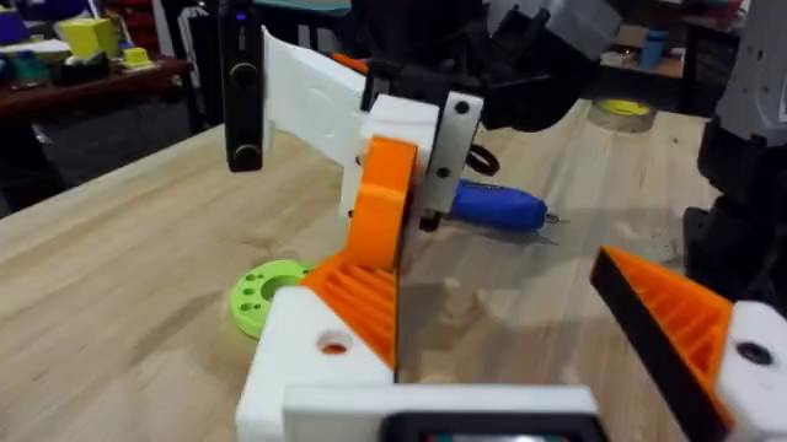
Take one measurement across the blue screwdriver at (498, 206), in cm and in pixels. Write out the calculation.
Real span ≈ 4.6 cm
Edge pixels: (495, 228), (502, 187)
Span in pixels = sqrt((502 - 495)^2 + (228 - 187)^2) = 42 px
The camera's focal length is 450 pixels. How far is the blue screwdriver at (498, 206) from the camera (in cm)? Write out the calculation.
Distance = focal length * real span / span in pixels = 450 * 4.6 / 42 = 49.3 cm
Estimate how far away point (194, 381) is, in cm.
33.6
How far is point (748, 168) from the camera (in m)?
0.359
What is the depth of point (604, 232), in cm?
50.6
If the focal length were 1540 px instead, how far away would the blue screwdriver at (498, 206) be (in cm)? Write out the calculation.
Distance = focal length * real span / span in pixels = 1540 * 4.6 / 42 = 168.7 cm
